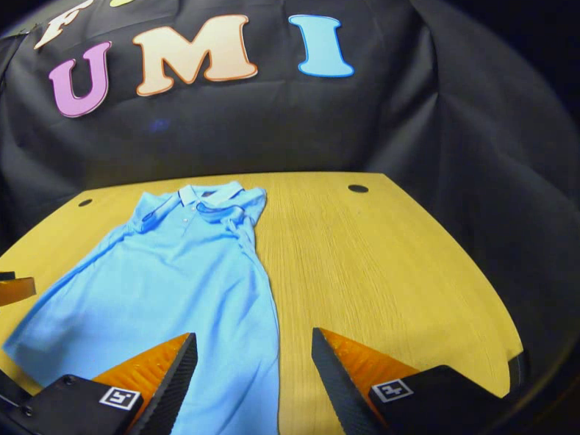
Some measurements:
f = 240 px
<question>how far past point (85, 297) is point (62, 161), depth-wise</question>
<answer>27.5 cm</answer>
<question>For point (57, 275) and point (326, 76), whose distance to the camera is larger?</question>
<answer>Point (326, 76)</answer>
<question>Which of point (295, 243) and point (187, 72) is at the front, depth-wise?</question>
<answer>Point (295, 243)</answer>
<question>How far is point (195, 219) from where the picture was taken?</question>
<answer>44.4 cm</answer>
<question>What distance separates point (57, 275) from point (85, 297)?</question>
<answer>12.5 cm</answer>
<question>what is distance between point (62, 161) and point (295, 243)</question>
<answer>85.0 cm</answer>
